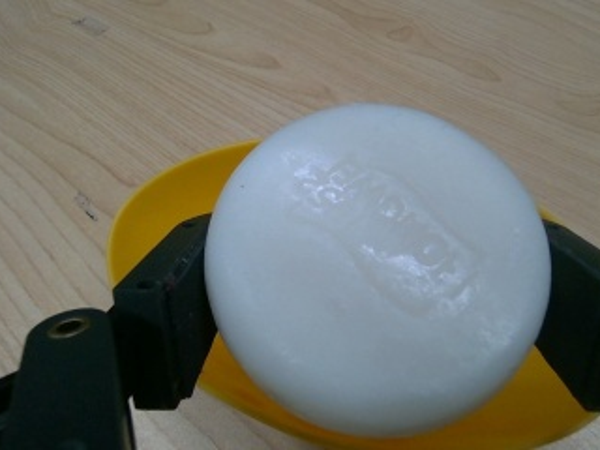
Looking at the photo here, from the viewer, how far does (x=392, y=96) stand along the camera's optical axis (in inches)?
7.71

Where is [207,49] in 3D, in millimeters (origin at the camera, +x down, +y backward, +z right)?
(-95, -224, -50)

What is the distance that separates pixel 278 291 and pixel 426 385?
0.03 meters

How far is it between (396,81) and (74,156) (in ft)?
0.52

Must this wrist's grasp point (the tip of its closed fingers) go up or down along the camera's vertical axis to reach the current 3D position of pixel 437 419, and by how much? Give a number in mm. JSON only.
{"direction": "down", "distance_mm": 24}

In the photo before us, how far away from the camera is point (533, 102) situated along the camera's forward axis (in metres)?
0.19

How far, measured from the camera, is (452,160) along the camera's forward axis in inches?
2.92

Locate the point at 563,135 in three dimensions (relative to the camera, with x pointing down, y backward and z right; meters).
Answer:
(-0.041, -0.175, 0.120)

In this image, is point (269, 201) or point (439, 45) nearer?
point (269, 201)

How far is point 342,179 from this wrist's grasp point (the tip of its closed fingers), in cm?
4.2

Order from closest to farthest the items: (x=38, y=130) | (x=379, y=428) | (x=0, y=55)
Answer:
(x=379, y=428)
(x=38, y=130)
(x=0, y=55)

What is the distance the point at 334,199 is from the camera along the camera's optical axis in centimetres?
7.2

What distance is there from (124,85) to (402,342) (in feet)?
0.68

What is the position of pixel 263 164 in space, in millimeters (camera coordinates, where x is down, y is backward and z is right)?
(-12, -78, -7)

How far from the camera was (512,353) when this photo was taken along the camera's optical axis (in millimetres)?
62

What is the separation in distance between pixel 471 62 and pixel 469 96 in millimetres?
23

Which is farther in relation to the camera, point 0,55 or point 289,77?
point 0,55

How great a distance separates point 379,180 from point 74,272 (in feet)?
0.47

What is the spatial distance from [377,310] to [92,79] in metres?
0.22

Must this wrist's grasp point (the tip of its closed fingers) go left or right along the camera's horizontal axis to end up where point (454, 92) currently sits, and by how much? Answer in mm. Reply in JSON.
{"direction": "right", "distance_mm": 58}

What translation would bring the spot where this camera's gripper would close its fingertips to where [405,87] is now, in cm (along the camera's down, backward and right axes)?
(-7.5, -8.7, 3.5)

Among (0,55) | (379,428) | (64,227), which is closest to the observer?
(379,428)

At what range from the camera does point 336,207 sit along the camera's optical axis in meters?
0.07

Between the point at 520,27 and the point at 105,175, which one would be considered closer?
the point at 105,175

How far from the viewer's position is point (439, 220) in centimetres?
6.9

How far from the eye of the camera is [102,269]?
16.8 centimetres

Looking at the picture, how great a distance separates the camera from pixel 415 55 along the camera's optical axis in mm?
208
